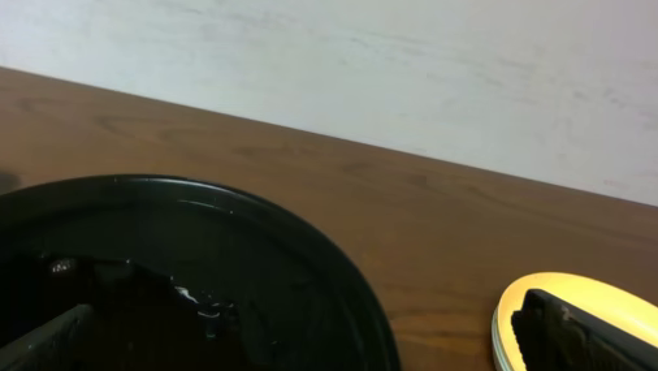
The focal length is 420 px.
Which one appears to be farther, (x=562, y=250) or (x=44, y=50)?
(x=44, y=50)

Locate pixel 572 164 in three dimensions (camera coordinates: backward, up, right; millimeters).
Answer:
(-623, 30, 345)

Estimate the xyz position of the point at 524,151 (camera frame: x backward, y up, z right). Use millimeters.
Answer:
(-618, 48, 277)

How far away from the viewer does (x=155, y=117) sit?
567mm

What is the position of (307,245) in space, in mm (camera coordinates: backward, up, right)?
(-382, -54, -20)

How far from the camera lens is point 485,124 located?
604 mm

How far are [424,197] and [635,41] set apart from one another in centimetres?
32.0

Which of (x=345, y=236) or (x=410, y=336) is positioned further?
(x=345, y=236)

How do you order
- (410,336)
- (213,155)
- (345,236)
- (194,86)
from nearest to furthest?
(410,336) → (345,236) → (213,155) → (194,86)

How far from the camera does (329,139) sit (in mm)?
620

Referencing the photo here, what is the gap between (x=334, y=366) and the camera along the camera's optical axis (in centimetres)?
28.6

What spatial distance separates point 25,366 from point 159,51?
59.9 cm

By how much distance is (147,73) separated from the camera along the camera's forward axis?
0.606 meters

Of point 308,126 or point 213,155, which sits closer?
point 213,155

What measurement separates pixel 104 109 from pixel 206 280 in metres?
0.362

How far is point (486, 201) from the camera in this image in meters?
0.549

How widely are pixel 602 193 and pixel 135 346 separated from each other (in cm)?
65.0

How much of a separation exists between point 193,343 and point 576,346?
25.2 centimetres

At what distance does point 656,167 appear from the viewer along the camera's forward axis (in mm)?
614

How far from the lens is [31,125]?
0.481 meters

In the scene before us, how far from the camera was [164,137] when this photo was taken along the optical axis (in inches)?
20.61

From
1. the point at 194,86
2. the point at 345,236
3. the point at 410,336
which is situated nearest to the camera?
the point at 410,336

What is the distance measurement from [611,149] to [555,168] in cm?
7.2
